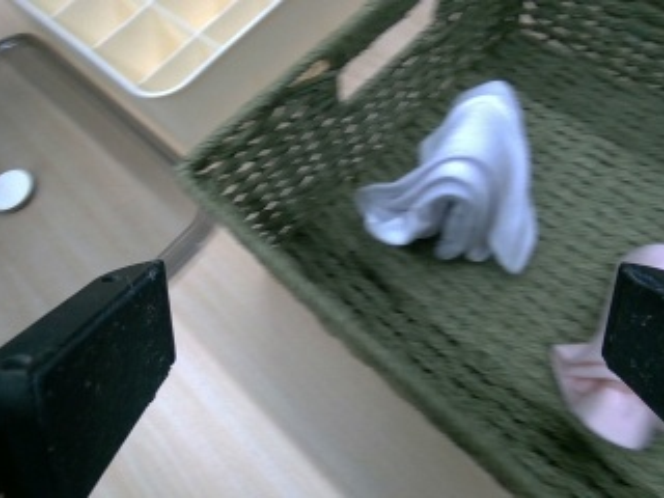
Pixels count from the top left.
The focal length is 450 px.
Guess how far the white cloth near [469, 187] is from the lens. Answer in a sentence. -> The camera is 212 mm from the white cloth near [469, 187].
what is distance of the pink roll near [615, 395] to the camera
Answer in a sentence. -> It's roughly 199 mm from the lens.
Which of these is closer to the viewer: point [32, 127] or point [565, 189]? Tell me briefly. -> Looks like point [565, 189].
Which is nearer to the camera, would you say: point [482, 364] or point [501, 61]? Answer in a sentence. -> It's point [482, 364].
Depth of point [131, 191] from the viewer? Answer in a sentence. -> The depth is 332 mm.
In the actual world, point [32, 127] is how far from the white cloth near [469, 187]? Tell me briefly. -> Just about 356 mm.
How far into the scene is point [579, 285], counting from the camera? Tell me briefly. -> Looks like 254 mm.
